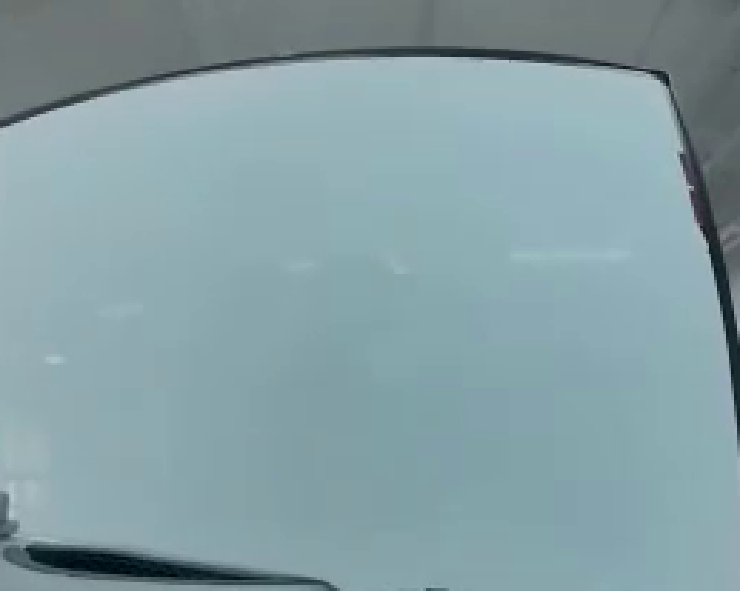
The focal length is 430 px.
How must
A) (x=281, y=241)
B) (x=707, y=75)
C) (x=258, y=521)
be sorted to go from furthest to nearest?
(x=707, y=75) → (x=281, y=241) → (x=258, y=521)

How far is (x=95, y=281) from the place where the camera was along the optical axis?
592mm

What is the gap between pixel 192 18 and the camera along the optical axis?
2.642 metres

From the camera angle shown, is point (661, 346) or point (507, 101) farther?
point (507, 101)

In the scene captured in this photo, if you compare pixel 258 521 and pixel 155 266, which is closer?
pixel 258 521

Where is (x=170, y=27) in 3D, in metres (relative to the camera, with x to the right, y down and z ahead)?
(-1.338, -1.818, 2.676)

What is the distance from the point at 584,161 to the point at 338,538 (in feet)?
1.984

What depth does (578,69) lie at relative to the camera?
647 millimetres

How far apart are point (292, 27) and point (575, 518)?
3190 millimetres

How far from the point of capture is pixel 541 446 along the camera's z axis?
0.457 metres

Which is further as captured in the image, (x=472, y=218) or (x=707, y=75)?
(x=707, y=75)

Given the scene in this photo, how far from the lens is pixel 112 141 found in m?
0.694

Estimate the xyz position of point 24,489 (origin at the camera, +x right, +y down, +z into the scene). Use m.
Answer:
(-0.490, 0.243, 0.485)

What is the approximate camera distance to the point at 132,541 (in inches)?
17.69

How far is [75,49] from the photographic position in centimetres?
270.0

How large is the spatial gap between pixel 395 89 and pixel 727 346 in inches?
23.98

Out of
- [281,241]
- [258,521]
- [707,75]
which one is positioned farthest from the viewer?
[707,75]

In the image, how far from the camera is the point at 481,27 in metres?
2.695

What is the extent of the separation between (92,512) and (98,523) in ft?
0.056

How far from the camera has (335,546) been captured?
0.430 m

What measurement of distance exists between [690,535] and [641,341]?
25.7cm

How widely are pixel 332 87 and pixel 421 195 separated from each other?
247mm

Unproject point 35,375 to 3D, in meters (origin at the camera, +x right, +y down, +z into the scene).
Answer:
(-0.486, 0.095, 0.547)
